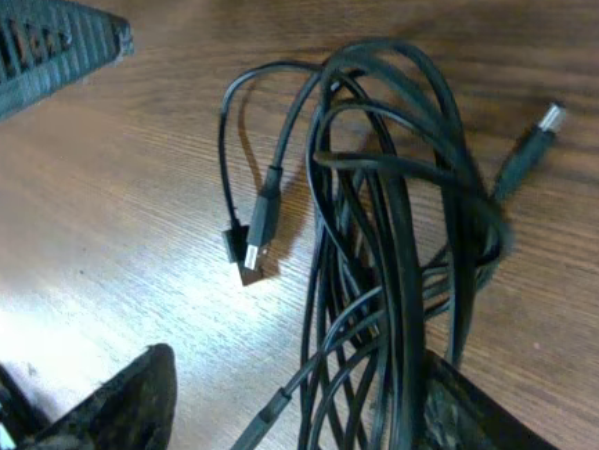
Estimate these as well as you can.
The plug at column 264, row 219 — left of the gripper or not? Reply YES or NO.
YES
How far away from the viewer does the plug at column 264, row 219 sit, in cm?
20.5 cm
